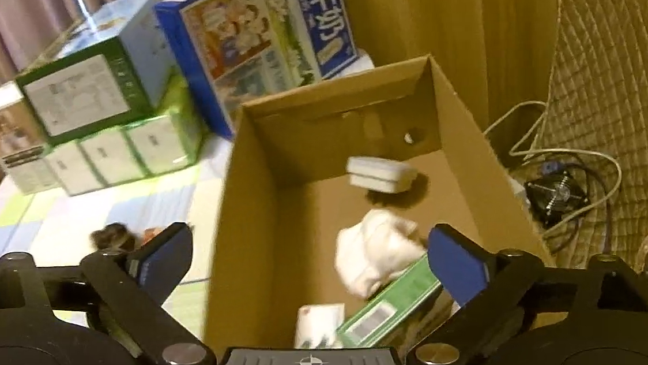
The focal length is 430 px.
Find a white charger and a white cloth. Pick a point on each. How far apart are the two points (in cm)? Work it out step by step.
White charger: pixel (381, 174), depth: about 43.4 cm
White cloth: pixel (375, 252), depth: about 35.9 cm
Offset in the image plane: about 6.2 cm
Depth offset = 43.4 - 35.9 = 7.5 cm
Distance = sqrt(offset in the image plane^2 + depth offset^2) = sqrt(6.2^2 + 7.5^2) = 9.7 cm
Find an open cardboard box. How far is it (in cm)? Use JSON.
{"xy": [248, 189], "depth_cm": 41.7}
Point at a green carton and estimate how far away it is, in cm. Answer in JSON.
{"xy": [387, 310], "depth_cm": 29.9}
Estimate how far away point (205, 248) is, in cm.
48.7
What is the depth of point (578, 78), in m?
0.708
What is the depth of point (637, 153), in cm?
55.8
